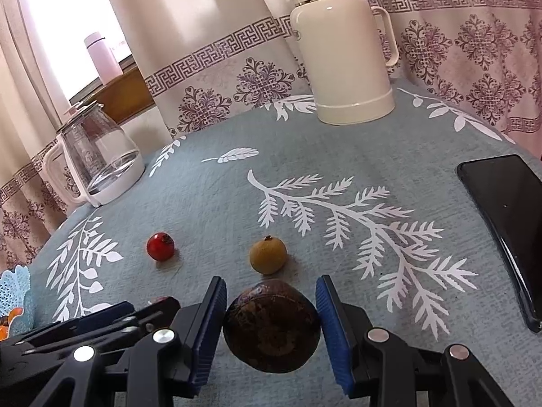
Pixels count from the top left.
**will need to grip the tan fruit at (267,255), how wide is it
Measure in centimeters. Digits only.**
2.9

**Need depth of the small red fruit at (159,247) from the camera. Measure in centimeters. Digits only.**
26.1

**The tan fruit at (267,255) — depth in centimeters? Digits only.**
20.0

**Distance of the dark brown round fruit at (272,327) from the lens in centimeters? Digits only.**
10.0

